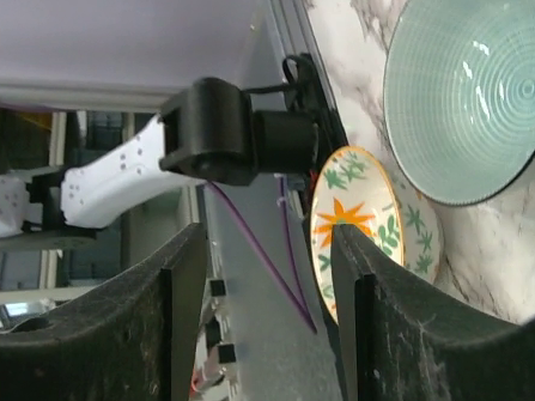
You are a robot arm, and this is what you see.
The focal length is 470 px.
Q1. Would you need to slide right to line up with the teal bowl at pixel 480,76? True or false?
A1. true

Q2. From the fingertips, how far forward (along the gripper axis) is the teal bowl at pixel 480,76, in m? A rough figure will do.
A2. ~0.11 m

